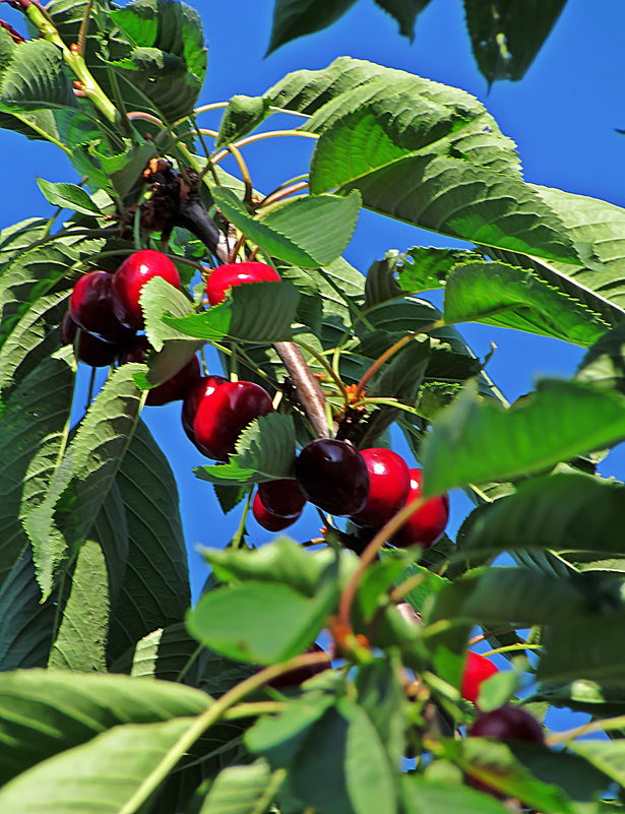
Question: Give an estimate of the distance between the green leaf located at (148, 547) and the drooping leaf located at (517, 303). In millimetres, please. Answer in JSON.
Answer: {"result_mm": 172}

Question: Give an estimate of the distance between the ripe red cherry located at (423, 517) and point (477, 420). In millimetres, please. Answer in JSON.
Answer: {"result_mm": 161}

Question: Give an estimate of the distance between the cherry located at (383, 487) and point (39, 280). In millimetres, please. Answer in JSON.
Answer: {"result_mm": 156}

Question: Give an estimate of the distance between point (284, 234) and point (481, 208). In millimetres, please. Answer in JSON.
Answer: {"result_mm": 66}

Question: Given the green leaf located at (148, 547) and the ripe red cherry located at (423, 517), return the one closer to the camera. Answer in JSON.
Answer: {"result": "ripe red cherry"}

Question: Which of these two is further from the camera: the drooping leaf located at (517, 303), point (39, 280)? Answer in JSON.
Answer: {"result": "point (39, 280)"}

